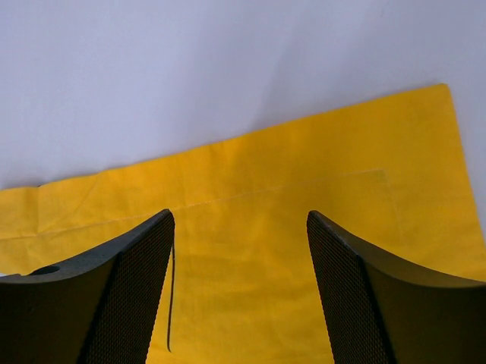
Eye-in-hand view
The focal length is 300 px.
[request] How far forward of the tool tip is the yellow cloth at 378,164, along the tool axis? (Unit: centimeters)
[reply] 4.7 centimeters
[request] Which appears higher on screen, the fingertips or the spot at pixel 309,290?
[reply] the fingertips
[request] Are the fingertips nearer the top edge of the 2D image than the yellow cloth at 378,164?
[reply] no
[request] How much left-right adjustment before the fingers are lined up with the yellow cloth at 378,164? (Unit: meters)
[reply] right by 0.088 meters
